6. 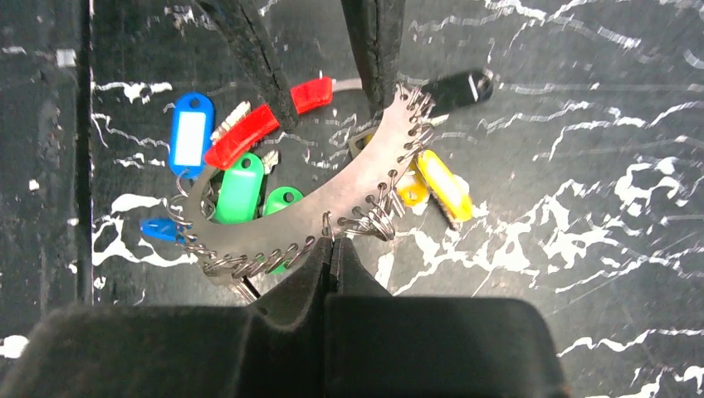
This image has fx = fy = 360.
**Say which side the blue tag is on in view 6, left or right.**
Left.

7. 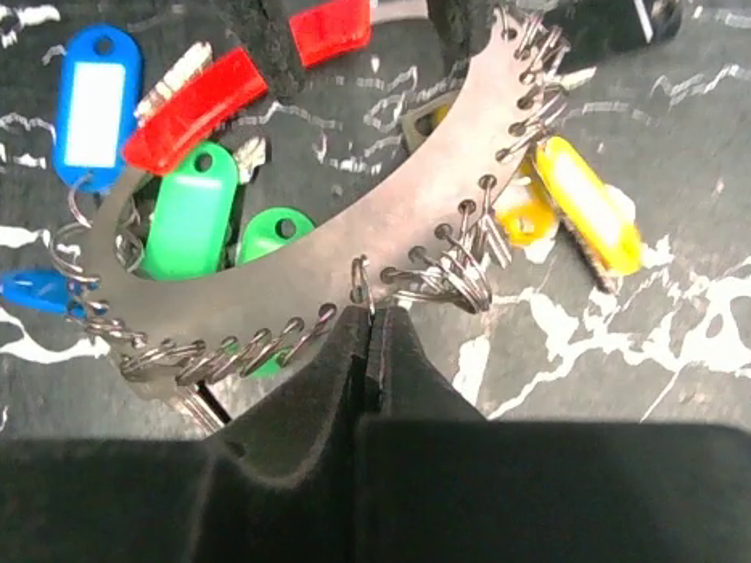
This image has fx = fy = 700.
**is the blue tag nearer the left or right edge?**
Left.

